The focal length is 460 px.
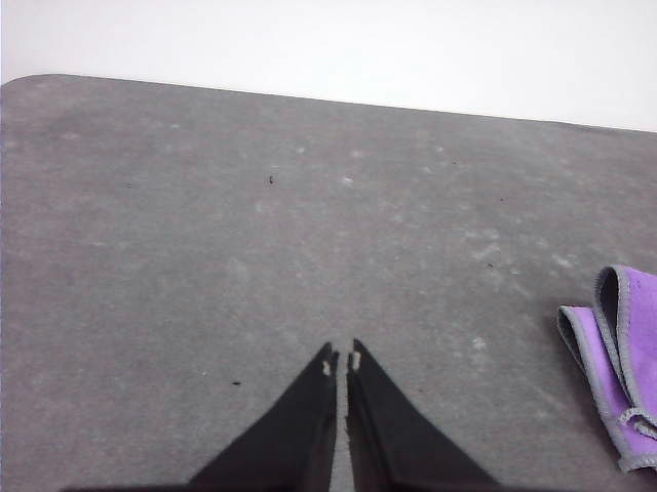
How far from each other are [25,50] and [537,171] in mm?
701

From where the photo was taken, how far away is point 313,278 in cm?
33.8

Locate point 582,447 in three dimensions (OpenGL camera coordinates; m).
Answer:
(0.126, -0.106, -0.246)

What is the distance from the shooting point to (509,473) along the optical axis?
0.23m

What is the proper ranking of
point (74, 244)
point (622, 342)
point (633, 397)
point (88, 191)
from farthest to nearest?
point (88, 191)
point (74, 244)
point (622, 342)
point (633, 397)

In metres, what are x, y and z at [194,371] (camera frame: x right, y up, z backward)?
(-0.081, -0.069, -0.256)

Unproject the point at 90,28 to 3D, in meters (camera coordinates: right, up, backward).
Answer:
(-0.339, 0.294, -0.632)

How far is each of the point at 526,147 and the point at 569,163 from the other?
6.1 cm

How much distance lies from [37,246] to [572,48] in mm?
708

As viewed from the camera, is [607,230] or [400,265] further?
[607,230]

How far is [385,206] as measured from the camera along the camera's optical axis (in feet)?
1.46

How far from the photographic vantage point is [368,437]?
3.27 inches

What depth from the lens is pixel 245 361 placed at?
266 millimetres

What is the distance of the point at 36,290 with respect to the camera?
0.29 meters

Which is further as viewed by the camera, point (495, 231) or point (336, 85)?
point (336, 85)

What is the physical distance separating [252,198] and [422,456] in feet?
1.22

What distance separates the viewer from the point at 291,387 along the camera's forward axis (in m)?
0.10

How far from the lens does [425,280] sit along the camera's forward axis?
35.4cm

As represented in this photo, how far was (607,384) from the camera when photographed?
263mm

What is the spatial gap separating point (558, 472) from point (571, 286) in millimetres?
176

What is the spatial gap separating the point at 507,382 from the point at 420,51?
0.53m

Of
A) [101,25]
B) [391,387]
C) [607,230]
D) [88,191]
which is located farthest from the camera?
[101,25]

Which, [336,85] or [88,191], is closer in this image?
[88,191]
